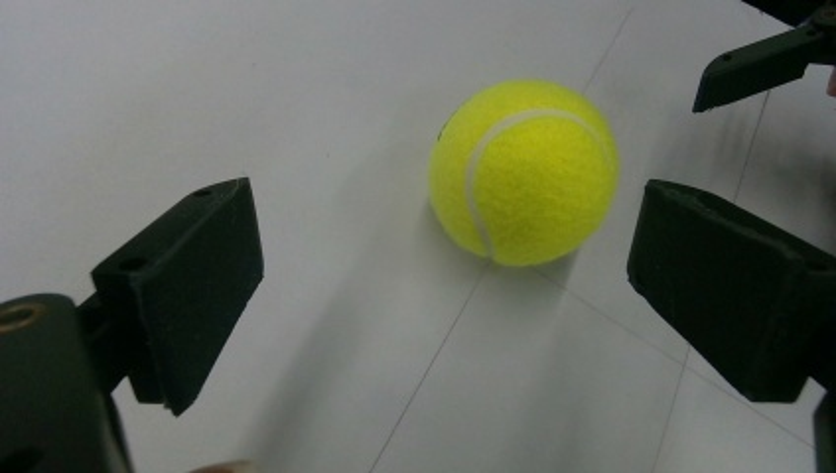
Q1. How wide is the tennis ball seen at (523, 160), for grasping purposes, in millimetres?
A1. 60

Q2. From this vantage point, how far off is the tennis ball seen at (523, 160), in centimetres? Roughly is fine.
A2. 13

